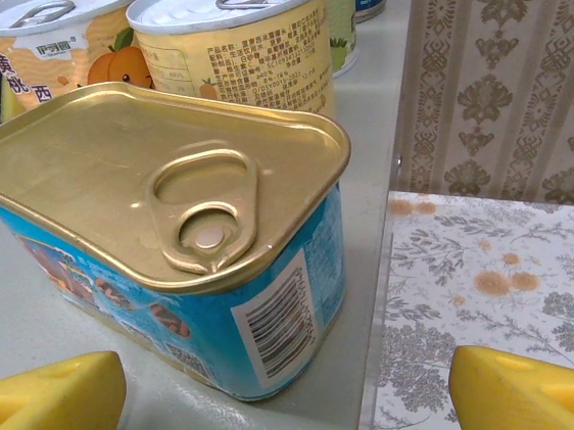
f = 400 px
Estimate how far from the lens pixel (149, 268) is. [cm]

6.5

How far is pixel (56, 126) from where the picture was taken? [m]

0.107

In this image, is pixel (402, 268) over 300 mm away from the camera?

Yes

